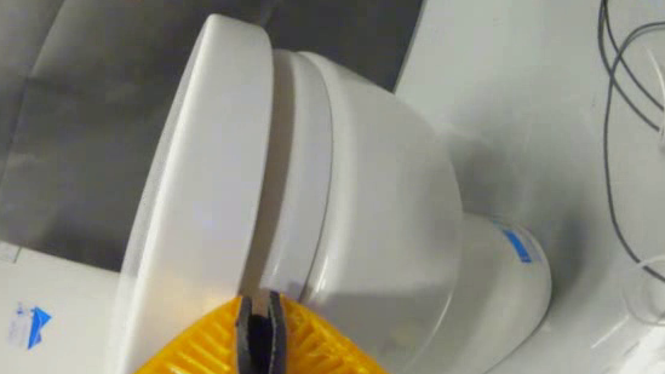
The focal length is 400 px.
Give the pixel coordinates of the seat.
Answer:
(294, 164)

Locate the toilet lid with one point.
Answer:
[200, 183]

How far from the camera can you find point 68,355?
0.34 m

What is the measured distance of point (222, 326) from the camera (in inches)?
4.79

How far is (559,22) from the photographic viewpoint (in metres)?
0.46

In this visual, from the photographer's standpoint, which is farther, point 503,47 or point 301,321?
point 503,47

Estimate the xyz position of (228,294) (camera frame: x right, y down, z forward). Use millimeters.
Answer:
(-37, 46, 138)

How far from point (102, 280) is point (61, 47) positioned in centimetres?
44.2

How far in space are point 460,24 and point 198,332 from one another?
0.72 meters

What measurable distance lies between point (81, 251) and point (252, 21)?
618mm

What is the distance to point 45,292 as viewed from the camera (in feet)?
1.29

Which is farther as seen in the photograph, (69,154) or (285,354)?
(69,154)

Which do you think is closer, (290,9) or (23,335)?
(23,335)

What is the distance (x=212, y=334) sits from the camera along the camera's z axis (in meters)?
0.12

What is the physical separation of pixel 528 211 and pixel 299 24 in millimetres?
516

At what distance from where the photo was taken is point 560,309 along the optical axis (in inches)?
14.88

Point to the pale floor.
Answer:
[515, 59]

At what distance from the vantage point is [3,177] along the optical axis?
56.0 cm

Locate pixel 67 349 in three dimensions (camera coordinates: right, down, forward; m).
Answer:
(-0.288, 0.225, 0.343)

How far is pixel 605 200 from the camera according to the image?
1.226 feet

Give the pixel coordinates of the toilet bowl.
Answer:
(388, 218)

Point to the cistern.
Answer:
(0, 327)
